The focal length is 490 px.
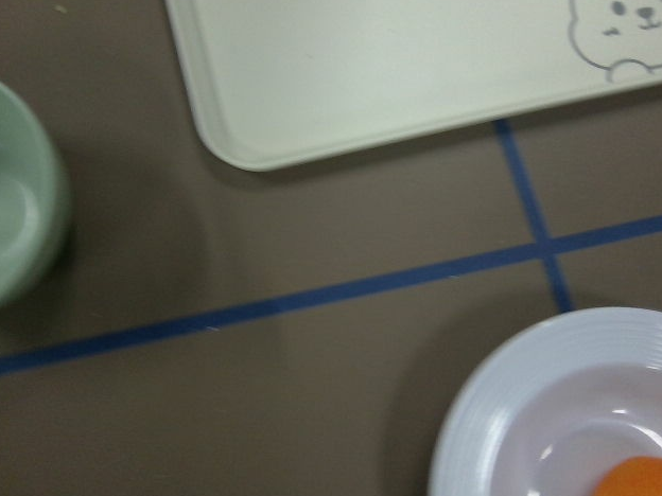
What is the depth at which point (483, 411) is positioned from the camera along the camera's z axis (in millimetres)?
239

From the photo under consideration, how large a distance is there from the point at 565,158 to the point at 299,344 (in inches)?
7.62

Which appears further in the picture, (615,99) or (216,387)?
(615,99)

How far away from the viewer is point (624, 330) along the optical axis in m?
0.244

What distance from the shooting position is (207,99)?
0.287 metres

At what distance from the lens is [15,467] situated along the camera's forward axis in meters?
0.251

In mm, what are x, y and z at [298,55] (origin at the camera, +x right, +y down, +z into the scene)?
(-19, -116, 297)

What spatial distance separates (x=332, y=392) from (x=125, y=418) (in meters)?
0.110

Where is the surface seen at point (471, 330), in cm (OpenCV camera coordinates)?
(7.9, 4.6, 27.5)

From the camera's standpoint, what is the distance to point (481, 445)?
237 millimetres

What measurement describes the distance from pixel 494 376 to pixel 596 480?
7.8 centimetres

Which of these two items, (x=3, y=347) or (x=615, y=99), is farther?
(x=615, y=99)

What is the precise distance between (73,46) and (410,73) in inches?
7.89

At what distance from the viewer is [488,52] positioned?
0.995ft

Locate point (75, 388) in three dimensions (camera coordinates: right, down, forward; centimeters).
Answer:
(-13.5, 7.4, 26.0)

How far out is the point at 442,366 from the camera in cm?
27.0

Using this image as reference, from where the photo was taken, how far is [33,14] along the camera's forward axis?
0.294m

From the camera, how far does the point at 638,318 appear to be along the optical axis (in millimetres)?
244

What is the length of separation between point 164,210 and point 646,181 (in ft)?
0.938

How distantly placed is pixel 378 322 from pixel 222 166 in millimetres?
126

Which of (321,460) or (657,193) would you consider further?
(657,193)
